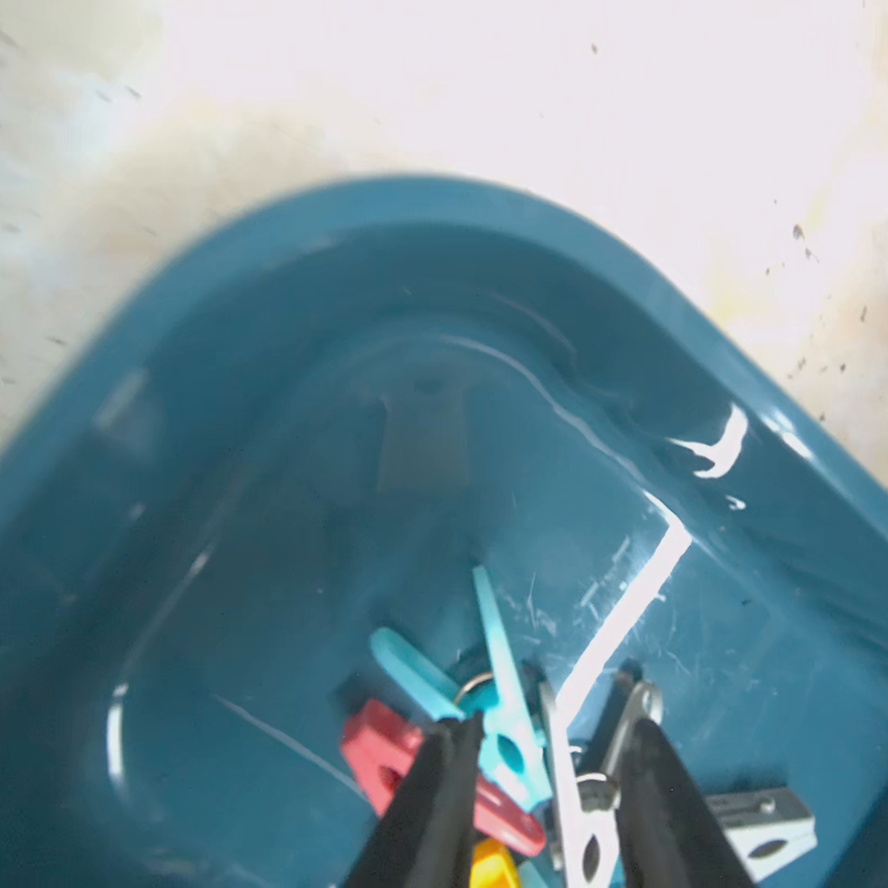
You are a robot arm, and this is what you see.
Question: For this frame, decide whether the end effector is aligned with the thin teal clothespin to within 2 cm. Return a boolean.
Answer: False

